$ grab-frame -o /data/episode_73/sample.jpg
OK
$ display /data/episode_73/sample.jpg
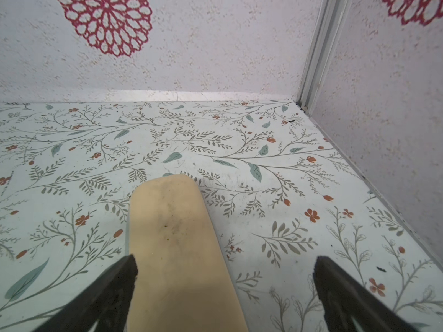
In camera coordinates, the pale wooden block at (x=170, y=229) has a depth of 16 centimetres.
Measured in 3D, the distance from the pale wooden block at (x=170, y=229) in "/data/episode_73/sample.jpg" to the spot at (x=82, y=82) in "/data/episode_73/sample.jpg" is 48 centimetres.
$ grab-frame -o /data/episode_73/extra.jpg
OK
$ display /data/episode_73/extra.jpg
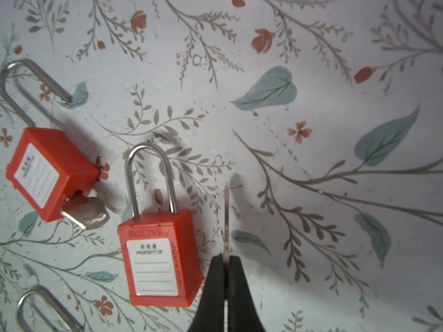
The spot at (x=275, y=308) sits 11 centimetres from the camera.
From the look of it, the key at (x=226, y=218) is 10 centimetres from the camera.
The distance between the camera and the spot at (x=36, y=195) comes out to 12 centimetres.
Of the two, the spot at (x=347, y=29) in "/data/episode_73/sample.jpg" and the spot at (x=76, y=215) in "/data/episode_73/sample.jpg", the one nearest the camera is the spot at (x=76, y=215) in "/data/episode_73/sample.jpg".
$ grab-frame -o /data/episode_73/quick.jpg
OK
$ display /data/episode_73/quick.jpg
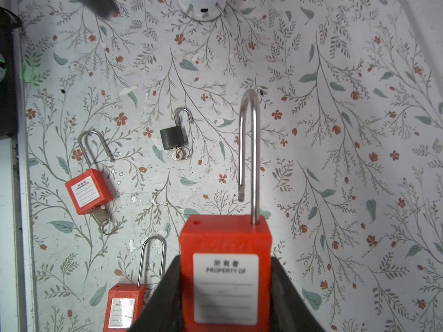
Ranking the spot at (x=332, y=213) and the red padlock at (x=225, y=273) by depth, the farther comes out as the spot at (x=332, y=213).
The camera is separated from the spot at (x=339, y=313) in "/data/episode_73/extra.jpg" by 10 centimetres.
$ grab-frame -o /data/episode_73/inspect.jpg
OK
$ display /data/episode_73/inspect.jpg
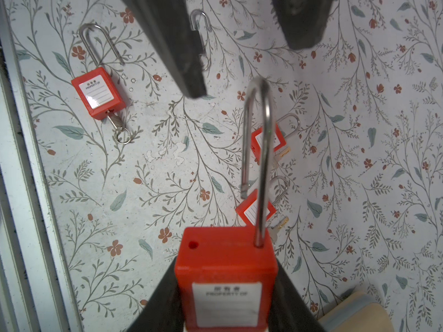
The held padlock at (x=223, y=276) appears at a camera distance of 7 centimetres.
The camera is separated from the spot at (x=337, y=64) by 30 centimetres.
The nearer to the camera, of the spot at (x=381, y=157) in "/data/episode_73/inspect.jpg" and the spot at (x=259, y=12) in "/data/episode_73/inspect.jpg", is the spot at (x=259, y=12) in "/data/episode_73/inspect.jpg".
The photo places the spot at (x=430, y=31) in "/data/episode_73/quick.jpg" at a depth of 36 centimetres.
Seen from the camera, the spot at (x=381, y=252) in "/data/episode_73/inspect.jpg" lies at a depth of 33 centimetres.
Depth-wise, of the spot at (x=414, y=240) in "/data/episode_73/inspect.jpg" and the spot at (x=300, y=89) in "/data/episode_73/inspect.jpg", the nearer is the spot at (x=300, y=89) in "/data/episode_73/inspect.jpg".
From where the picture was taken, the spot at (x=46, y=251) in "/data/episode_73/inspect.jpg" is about 24 centimetres away.
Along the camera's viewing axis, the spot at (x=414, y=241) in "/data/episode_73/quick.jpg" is 29 centimetres out.
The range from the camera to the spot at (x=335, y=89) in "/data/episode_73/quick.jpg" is 32 centimetres.
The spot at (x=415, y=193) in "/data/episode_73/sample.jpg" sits 25 centimetres from the camera.
